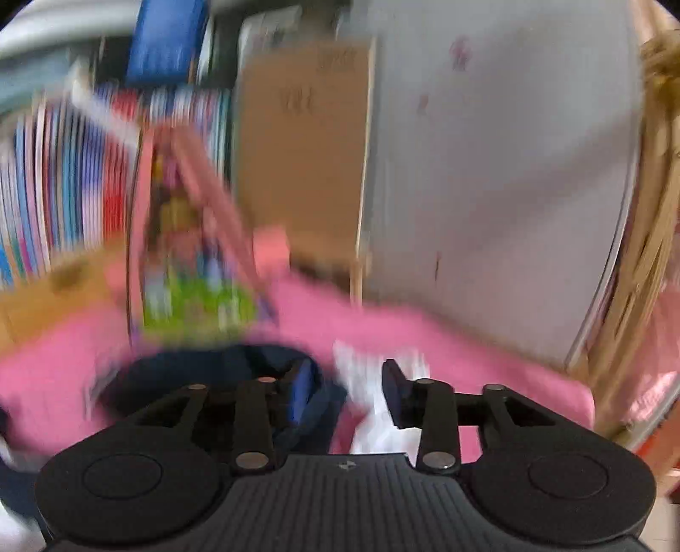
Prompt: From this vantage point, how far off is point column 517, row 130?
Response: 0.247 m.

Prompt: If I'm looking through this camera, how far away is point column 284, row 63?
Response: 0.331 m.

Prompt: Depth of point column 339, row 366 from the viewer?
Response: 0.256 m.

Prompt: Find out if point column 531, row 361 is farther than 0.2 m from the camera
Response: Yep.

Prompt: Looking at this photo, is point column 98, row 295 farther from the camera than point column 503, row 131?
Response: Yep.

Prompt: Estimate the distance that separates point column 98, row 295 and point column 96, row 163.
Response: 0.193 m.

